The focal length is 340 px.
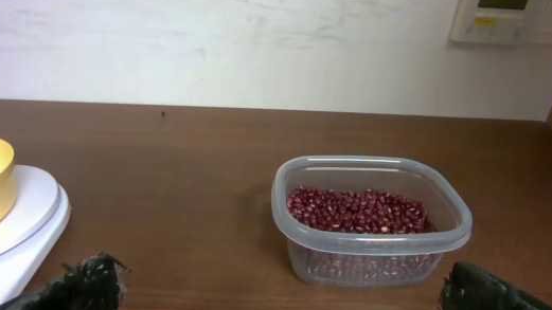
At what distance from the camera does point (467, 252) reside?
0.341m

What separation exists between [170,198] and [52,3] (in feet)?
1.267

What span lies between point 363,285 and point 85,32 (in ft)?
1.821

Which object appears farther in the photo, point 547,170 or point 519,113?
point 519,113

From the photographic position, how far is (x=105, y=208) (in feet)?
1.218

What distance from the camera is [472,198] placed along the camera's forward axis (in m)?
0.423

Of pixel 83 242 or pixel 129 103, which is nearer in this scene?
pixel 83 242

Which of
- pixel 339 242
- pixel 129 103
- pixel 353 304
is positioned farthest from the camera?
pixel 129 103

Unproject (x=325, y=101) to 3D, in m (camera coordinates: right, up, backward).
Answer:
(0.091, 0.099, -0.624)

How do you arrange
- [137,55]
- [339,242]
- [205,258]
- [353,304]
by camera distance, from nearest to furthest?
[339,242], [353,304], [205,258], [137,55]

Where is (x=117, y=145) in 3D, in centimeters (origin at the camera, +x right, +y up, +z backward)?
(-22.3, 1.4, -48.8)

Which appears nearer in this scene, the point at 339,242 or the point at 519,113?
the point at 339,242

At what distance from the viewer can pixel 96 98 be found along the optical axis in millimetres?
610

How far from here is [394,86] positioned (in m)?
0.613

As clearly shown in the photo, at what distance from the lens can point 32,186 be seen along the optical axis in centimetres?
33.6

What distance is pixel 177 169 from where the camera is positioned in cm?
44.3

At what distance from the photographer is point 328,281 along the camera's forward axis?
0.958 ft

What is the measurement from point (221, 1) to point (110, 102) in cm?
26.6

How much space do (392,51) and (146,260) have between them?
0.496 meters

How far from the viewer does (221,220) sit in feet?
1.198

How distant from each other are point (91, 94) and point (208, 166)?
0.303 meters

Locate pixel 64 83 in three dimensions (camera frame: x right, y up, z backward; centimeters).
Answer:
(-36.3, 12.4, -59.4)

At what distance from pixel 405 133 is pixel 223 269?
0.395 metres
